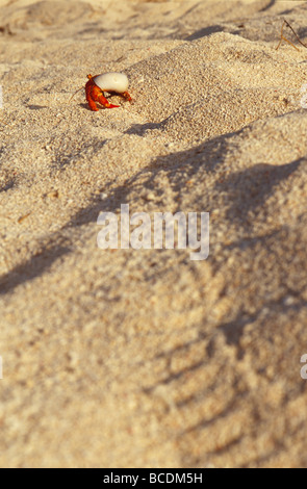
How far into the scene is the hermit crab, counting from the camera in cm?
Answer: The photo places the hermit crab at a depth of 57.2cm.
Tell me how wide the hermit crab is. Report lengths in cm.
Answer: A grasp on the hermit crab requires a jaw opening of about 3.8cm.
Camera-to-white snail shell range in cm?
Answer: From where the picture was taken, the white snail shell is about 57.1cm away.
